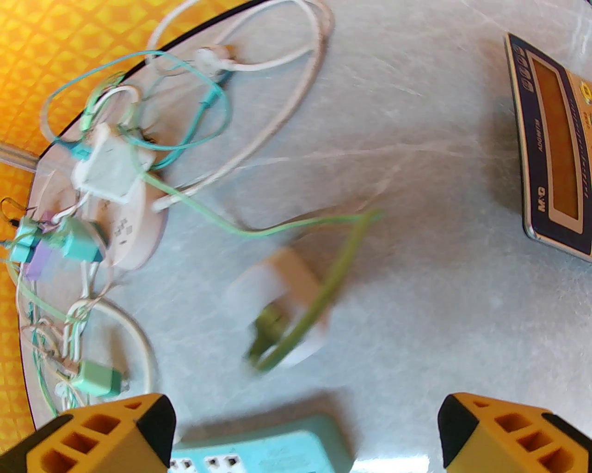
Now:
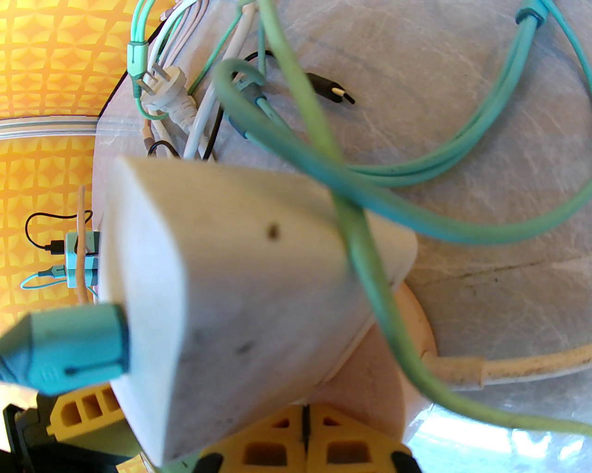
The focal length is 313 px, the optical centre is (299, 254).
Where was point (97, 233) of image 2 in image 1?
[39, 221]
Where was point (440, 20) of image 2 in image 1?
[187, 112]
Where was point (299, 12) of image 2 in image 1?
[152, 110]
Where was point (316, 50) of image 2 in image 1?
[152, 127]
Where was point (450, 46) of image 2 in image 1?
[186, 121]
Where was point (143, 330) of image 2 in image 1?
[90, 168]
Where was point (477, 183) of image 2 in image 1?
[180, 163]
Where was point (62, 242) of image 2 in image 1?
[18, 220]
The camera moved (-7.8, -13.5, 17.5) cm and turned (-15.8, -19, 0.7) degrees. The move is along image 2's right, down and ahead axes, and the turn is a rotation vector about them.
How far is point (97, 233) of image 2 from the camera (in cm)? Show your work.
Match in image 1: (39, 221)
Lens distortion: too large to triangulate
Depth by eye ≈ 25.9 cm
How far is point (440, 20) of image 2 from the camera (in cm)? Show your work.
Match in image 1: (187, 112)
Lens distortion: too large to triangulate
Depth by eye ≈ 7.4 cm
